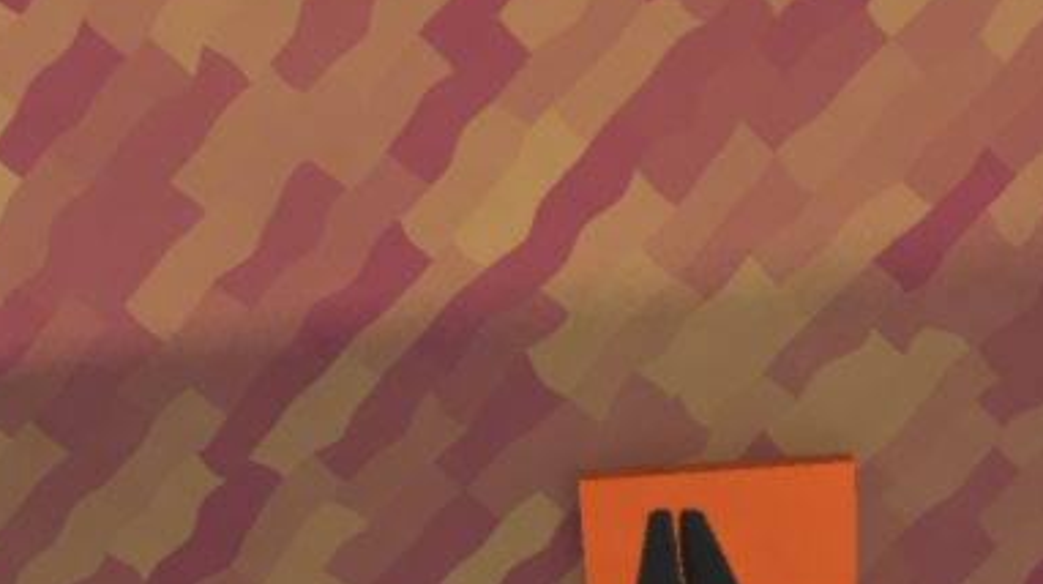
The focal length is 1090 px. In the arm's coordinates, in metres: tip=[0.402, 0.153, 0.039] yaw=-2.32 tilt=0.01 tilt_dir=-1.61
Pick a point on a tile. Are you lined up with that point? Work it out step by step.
Tile: at (765, 544)
Spot straight below the gripper: (644, 337)
Gap right in the picture ≈ 0.026 m
Gap up in the picture ≈ -0.044 m
Picture right, in the arm's axes = (cos(yaw), sin(yaw)) = (cos(-2.32), sin(-2.32)) = (-0.681, -0.732)
Picture up, in the arm's axes = (-sin(yaw), cos(yaw)) = (0.732, -0.681)
Move = gap right · picture right + gap up · picture up = 0.026 · (-0.681, -0.732) + (-0.044) · (0.732, -0.681) = (-0.050, 0.011) m
Target = tip + move = (0.402, 0.153) + (-0.050, 0.011) = (0.352, 0.164) m
Length of the move = √((-0.050)² + 0.011²) = 0.051 m
Lined up (within 0.02 m)? 0.051 ≥ 0.02, so no
